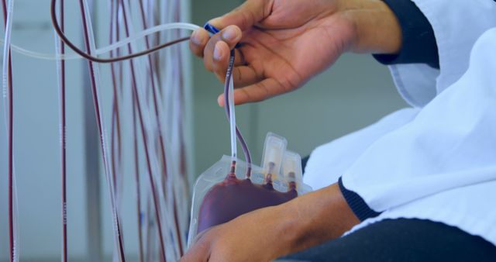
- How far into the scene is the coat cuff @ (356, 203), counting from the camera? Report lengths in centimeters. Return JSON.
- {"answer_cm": 81.1}
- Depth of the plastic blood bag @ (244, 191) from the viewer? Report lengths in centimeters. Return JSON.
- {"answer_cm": 85.7}
